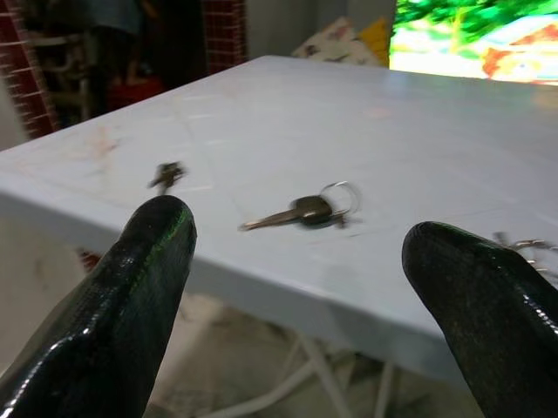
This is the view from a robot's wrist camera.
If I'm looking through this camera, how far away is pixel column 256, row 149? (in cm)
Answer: Looks like 42 centimeters.
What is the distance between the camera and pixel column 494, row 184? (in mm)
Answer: 346 millimeters from the camera.
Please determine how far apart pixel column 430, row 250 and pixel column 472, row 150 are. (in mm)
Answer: It comes to 382 millimeters.
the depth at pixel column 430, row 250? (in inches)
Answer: Depth: 4 inches.
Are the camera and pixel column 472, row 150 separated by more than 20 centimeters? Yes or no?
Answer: yes
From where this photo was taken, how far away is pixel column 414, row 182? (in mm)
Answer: It's roughly 348 millimeters from the lens.
